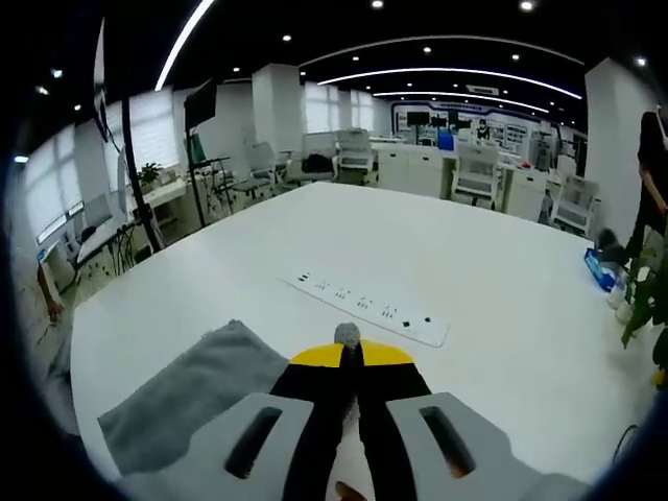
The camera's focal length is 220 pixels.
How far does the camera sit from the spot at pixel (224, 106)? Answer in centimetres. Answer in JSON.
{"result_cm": 350}
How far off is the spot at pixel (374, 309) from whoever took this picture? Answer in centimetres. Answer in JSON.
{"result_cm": 33}
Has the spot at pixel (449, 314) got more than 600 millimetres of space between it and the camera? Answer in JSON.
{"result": false}
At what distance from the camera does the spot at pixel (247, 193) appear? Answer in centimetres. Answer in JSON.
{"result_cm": 293}
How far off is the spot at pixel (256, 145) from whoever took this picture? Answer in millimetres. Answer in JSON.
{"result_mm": 3068}
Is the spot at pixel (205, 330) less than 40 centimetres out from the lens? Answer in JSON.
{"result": true}
